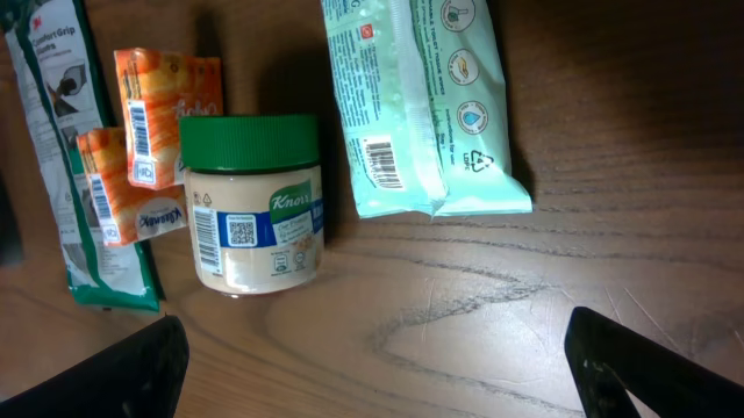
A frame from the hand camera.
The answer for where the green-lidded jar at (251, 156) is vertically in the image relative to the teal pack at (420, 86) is down.
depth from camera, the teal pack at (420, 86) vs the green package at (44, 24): closer
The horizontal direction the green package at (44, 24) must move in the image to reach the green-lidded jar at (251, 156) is right.
